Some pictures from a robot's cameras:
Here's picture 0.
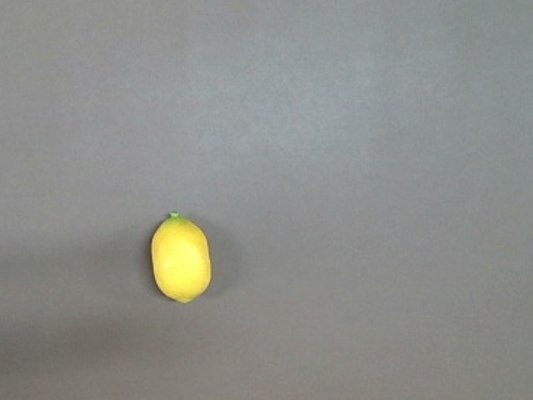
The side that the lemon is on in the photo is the left.
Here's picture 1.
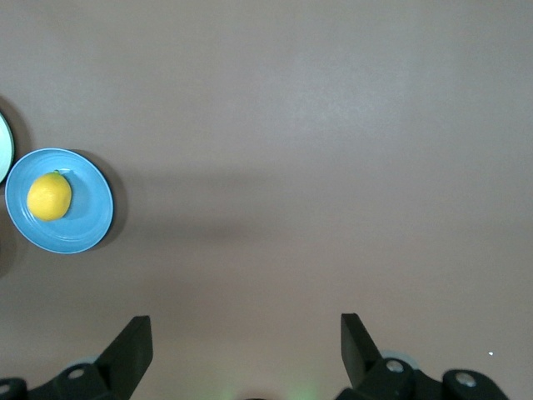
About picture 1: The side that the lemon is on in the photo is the left.
